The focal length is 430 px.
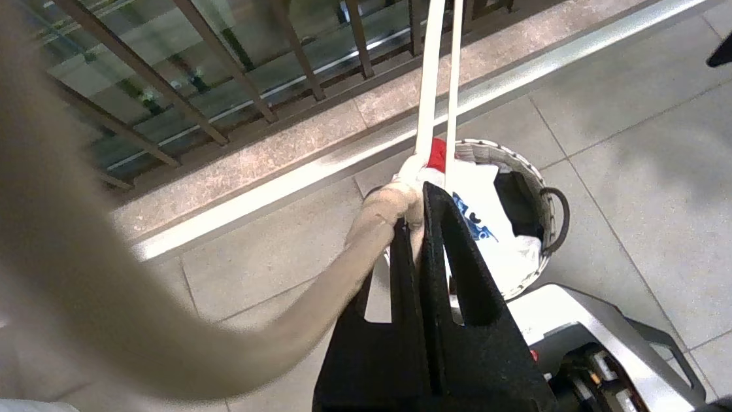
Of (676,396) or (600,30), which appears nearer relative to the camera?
(676,396)

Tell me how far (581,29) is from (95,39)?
102.7cm

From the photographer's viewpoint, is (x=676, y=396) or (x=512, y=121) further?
(x=512, y=121)

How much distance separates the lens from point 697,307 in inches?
41.13

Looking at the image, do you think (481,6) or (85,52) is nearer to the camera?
(85,52)

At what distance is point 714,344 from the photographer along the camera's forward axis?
102.5cm

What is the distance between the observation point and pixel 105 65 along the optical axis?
2.472 ft

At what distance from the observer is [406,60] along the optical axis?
1010 millimetres

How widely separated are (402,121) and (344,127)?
0.173 meters

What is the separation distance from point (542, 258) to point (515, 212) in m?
0.104

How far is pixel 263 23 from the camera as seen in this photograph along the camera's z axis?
0.811 metres

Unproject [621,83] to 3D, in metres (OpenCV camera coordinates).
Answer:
(0.715, -0.344, 1.173)

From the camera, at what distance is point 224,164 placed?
1022 millimetres

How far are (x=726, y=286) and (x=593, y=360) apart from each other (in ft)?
1.510

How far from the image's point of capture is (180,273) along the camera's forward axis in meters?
1.182

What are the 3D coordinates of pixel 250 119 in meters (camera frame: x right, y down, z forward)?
(-0.274, -0.206, 1.016)

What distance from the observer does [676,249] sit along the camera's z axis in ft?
3.508

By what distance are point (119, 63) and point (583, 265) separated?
113.2 centimetres

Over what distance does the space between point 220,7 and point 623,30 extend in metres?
1.066

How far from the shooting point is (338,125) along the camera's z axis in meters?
1.014

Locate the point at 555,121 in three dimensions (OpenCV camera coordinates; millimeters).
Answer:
(528, -236, 1172)
